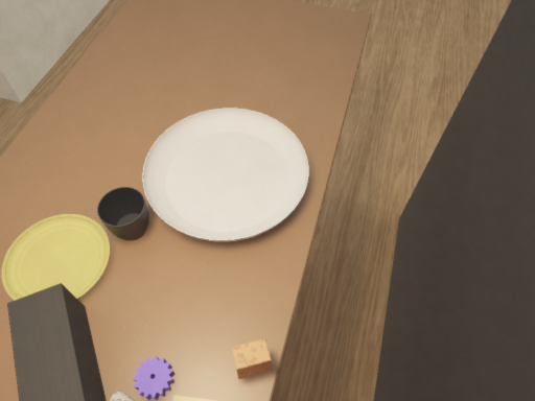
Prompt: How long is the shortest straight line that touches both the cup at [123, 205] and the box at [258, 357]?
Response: 20.8 cm

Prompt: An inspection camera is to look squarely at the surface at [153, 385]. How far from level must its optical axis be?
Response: 90 deg

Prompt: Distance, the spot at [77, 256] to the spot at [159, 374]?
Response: 21.1 cm

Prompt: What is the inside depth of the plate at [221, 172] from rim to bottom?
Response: 2.7 cm

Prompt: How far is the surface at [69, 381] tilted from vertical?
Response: 90 deg

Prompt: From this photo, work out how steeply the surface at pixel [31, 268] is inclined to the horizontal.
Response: 0 deg

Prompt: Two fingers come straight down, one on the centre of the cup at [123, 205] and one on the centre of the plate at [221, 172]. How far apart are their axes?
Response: 16.0 cm

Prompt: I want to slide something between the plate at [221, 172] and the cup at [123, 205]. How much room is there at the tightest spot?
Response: 0.6 cm

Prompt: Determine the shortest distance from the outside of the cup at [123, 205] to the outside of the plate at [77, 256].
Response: 1.0 cm

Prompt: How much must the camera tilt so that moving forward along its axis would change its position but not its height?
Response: 57 deg

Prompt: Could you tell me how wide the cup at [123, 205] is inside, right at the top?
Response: 6.1 cm

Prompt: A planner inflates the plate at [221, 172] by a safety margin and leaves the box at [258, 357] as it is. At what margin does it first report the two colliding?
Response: 14.3 cm

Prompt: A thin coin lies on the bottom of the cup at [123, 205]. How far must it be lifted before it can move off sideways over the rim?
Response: 5.5 cm

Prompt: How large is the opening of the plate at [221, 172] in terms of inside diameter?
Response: 24.7 cm

